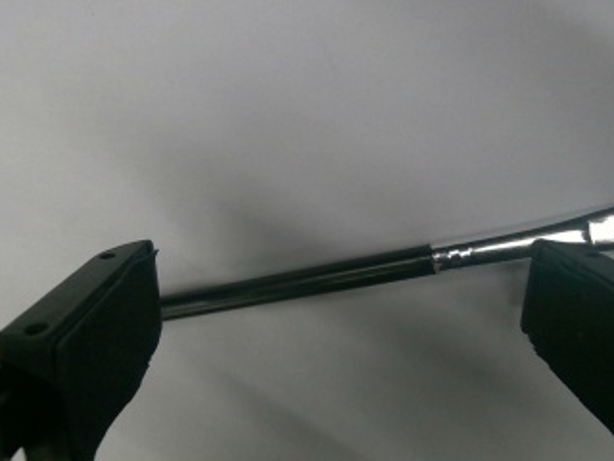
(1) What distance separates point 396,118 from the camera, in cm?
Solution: About 10.1 cm.
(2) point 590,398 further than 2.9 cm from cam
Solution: Yes.
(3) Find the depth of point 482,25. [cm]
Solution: About 9.3 cm from the camera.
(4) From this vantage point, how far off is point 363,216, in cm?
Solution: Estimated at 10.7 cm.
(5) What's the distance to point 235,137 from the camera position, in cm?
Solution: Point 235,137 sits about 10.9 cm away.
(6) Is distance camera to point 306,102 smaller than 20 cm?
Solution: Yes.
